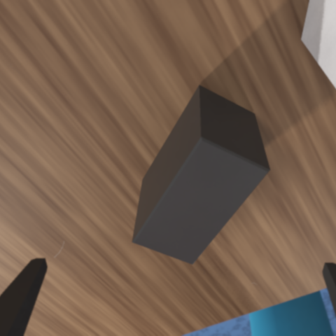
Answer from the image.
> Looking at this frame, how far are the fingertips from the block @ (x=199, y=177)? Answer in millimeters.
37
